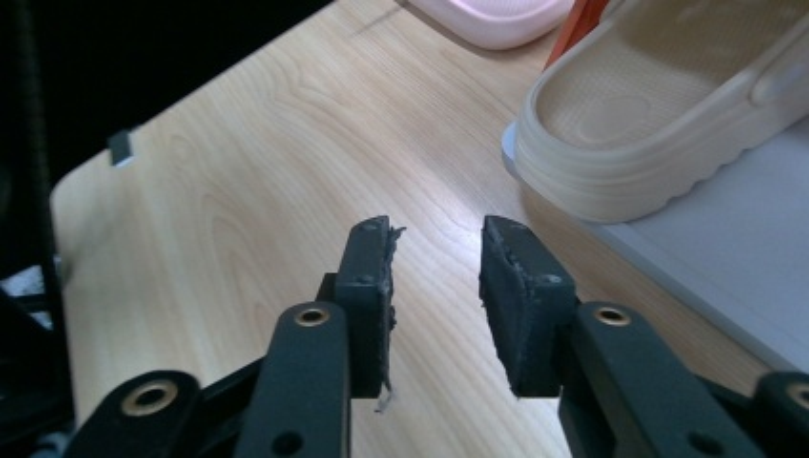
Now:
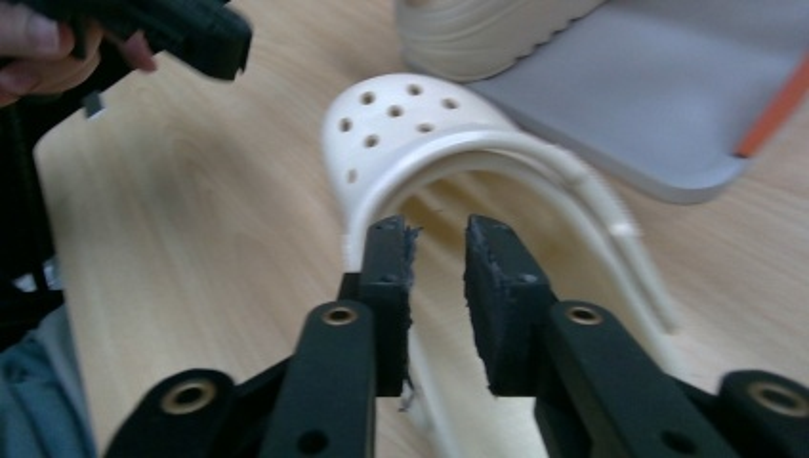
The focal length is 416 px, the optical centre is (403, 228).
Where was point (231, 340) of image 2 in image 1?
out of view
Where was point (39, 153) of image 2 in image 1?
[56, 203]
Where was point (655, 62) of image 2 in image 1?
out of view
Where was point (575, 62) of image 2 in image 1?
[748, 215]
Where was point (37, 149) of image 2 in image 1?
[54, 197]
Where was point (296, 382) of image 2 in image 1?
on the gripper
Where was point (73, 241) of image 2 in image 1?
[91, 339]
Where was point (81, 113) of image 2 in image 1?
[106, 157]
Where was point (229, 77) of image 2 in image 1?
moved
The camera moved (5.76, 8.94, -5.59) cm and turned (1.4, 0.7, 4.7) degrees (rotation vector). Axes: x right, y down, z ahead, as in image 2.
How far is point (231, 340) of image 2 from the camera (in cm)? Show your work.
In image 1: out of view, so can't triangulate
Depth ≈ 23.7 cm
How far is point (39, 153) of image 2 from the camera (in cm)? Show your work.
In image 1: (56, 203)
Lens distortion: small
With the camera's turn undone = (56, 203) rotated by (-1.4, -0.7, -4.7) degrees = (47, 242)
Shift in y = 242 - 153 = 89 px
Pixels from centre = 242 - 228 = 14 px
Depth = (focal length · move down - pixels from centre · move ahead) / shift = (416 · 8.94 - 14 · (-5.59)) / 89 = (3719.04 - (-78.26)) / 89 = 3797.3 / 89 = 42.7 cm
